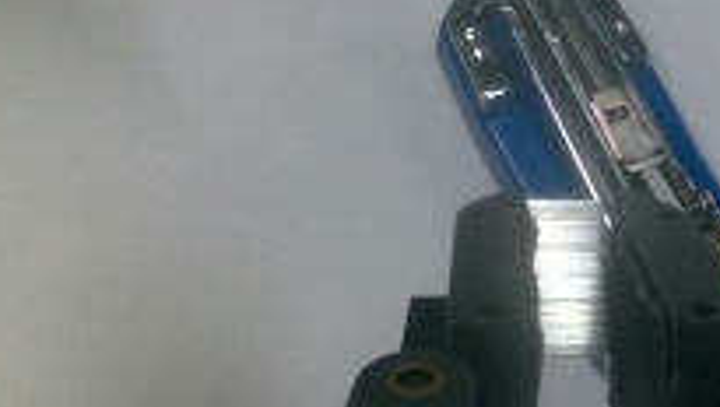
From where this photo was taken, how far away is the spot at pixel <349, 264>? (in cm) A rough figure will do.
21

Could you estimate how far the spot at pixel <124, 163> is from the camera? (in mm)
244

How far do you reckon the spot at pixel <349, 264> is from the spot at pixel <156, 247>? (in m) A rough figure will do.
0.05

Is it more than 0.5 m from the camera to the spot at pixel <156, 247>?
nope

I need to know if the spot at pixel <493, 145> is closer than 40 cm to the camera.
yep

